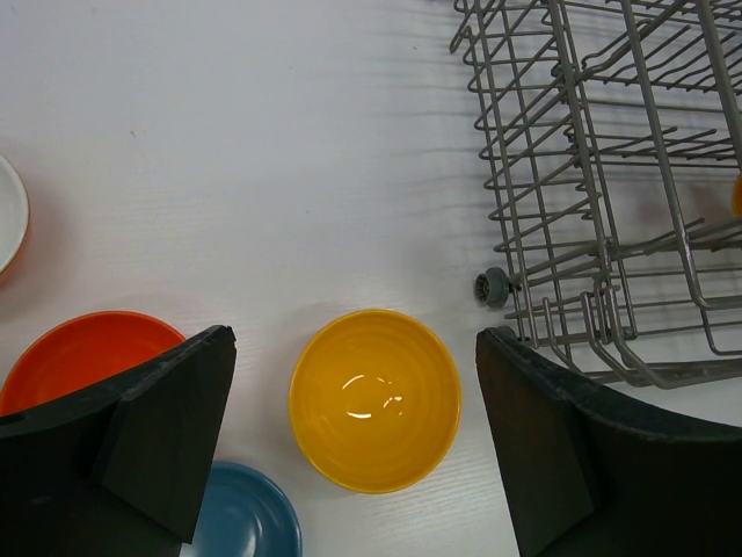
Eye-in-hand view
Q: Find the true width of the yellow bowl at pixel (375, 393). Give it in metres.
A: around 0.124 metres
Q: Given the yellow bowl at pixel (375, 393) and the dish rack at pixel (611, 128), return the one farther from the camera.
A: the dish rack
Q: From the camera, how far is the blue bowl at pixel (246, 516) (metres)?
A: around 0.311 metres
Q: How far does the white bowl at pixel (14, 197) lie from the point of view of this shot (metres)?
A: around 0.293 metres
